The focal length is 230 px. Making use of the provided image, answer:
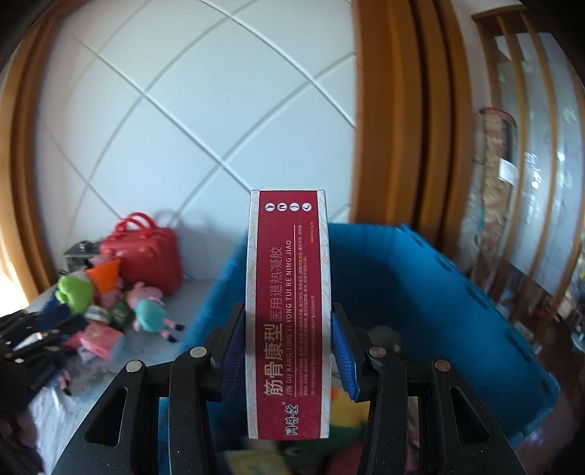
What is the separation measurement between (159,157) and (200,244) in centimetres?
34.6

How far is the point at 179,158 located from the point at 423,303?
0.789 metres

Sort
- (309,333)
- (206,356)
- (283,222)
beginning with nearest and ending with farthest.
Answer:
(206,356)
(309,333)
(283,222)

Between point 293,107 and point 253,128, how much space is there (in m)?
0.144

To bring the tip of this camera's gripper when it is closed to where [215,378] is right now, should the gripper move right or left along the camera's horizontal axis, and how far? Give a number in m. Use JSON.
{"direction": "left", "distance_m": 0.026}

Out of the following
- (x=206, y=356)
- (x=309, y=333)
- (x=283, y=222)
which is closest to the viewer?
(x=206, y=356)

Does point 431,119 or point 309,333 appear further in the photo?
point 431,119

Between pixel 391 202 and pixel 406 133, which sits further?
pixel 391 202

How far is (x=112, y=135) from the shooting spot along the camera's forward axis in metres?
0.550

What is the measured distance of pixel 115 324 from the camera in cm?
48.3

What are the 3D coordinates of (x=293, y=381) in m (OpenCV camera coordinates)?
(0.002, 0.062, 0.093)

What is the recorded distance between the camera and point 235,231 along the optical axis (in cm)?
75.7

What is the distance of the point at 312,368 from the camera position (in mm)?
96

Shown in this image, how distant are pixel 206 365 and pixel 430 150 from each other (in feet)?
2.615

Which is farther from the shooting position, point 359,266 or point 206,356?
point 359,266

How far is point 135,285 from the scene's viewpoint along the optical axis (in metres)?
0.607

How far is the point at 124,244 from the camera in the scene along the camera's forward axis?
1.894 feet

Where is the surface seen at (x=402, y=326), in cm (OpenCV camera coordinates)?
(26.4, 17.8, 45.3)

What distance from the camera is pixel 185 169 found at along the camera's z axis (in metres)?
0.655

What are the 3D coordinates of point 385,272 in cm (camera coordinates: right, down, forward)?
(26.4, 6.4, 57.4)

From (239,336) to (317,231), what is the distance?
0.067 meters

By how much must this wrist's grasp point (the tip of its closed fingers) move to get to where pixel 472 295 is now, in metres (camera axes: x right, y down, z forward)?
(0.281, 0.035, 0.126)

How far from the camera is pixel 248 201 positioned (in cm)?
72.4

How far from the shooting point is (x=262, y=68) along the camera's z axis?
546 mm

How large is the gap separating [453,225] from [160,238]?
1022mm

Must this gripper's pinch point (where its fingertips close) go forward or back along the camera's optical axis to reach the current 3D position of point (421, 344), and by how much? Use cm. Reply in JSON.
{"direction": "forward", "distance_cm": 23.5}

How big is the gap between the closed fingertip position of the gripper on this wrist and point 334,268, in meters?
0.468
